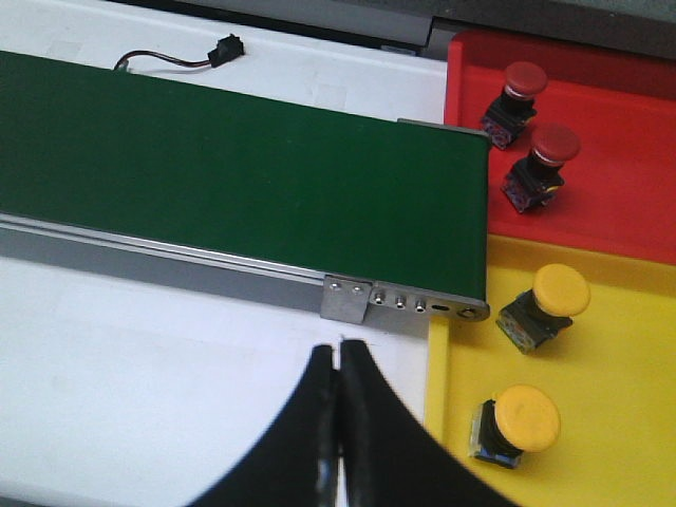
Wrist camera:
**Which is farther out, pixel (340,326) or pixel (278,42)?**
Pixel (278,42) is further away.

**Which is farther out, pixel (590,385) or pixel (346,44)?**
Pixel (346,44) is further away.

**Which is farther out, pixel (152,169) or pixel (44,23)?**
Pixel (44,23) is further away.

**Please report the distance between the lens and pixel (432,89). A rough figure will do.**
55 centimeters.

**Give the 3D distance separating pixel (152,169) and pixel (278,42). A rough figure will do.**
Close to 26 centimeters.

